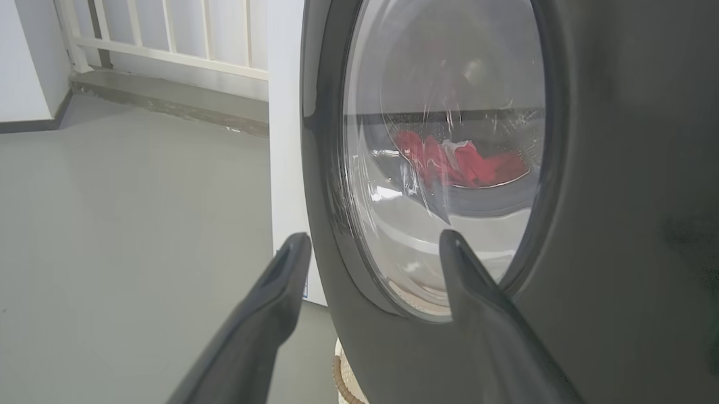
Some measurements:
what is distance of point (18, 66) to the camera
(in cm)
107.4 centimeters.
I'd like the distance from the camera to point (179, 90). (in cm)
137.6 centimeters.
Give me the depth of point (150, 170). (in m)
1.093 meters.
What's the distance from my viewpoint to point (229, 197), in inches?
40.2 inches.
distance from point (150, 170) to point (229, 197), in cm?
30.7 centimeters.
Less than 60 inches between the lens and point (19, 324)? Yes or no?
Yes.
